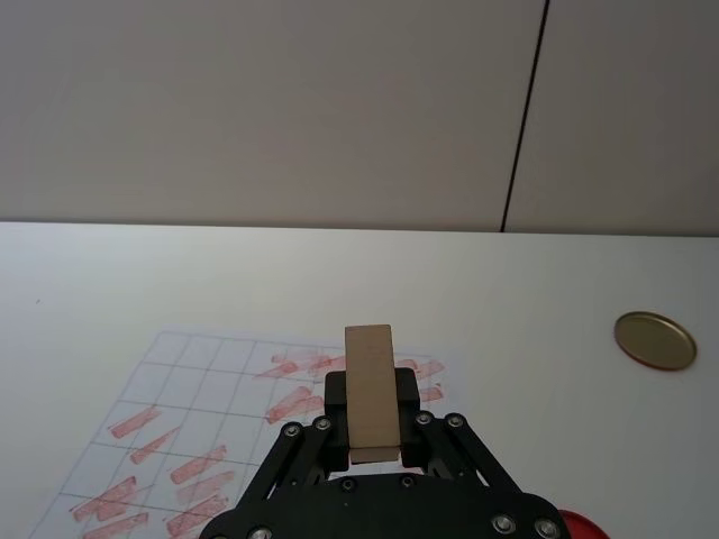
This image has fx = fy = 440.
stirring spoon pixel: not visible
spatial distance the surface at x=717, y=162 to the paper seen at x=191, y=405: 556 millimetres
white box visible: N
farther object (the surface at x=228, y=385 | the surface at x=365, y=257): the surface at x=365, y=257
